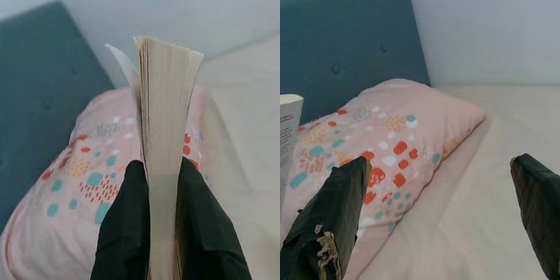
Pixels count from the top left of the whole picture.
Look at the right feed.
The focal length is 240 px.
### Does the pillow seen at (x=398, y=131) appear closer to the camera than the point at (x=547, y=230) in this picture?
no

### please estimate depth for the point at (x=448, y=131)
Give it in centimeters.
approximately 62.1cm

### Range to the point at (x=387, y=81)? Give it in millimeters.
approximately 769mm

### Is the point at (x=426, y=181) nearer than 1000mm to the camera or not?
yes

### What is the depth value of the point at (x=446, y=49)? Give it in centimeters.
approximately 95.1cm

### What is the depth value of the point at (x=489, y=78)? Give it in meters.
approximately 0.914m

